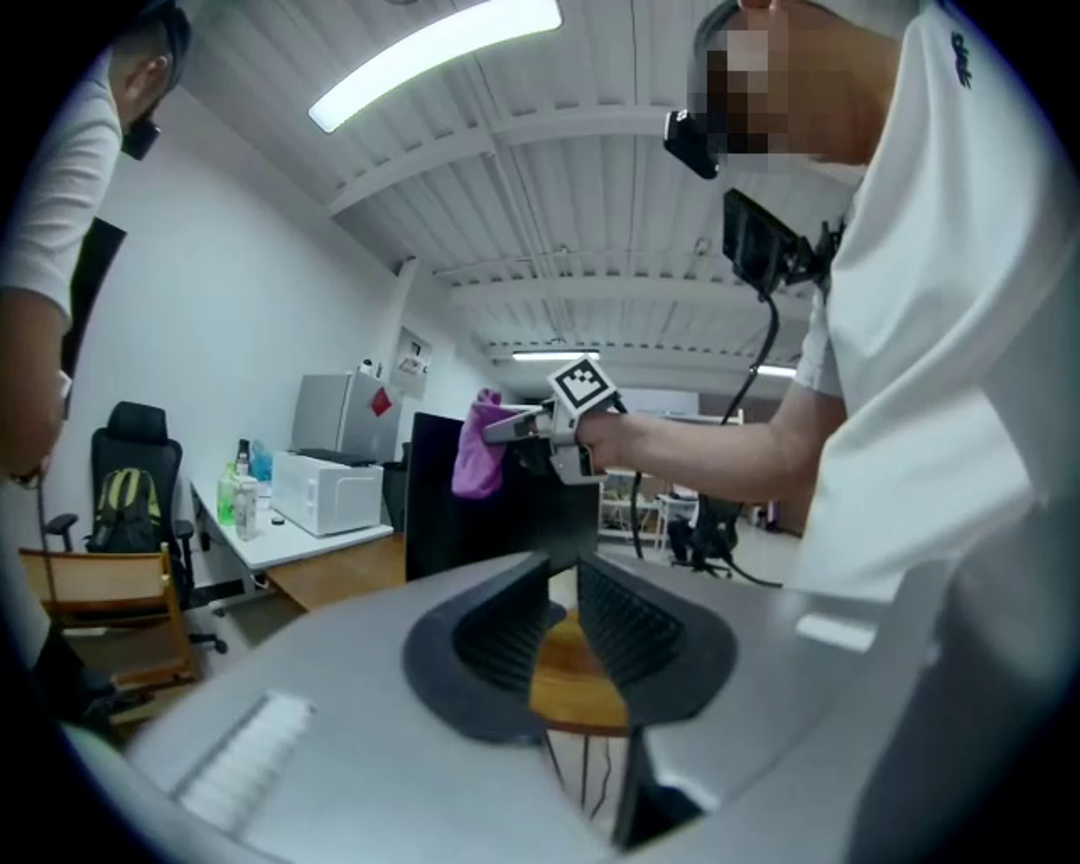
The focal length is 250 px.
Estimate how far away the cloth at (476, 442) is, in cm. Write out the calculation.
Actual size ≈ 6.6 cm
Endpoints: (460, 439), (506, 450)
Size in pixels = sqrt((506 - 460)^2 + (450 - 439)^2) = 47 px
Depth = focal length * actual size / size in pixels = 250 * 6.6 / 47 = 35.1 cm
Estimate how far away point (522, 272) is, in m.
2.17
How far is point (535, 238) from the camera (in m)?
1.71
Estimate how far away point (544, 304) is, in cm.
265.2
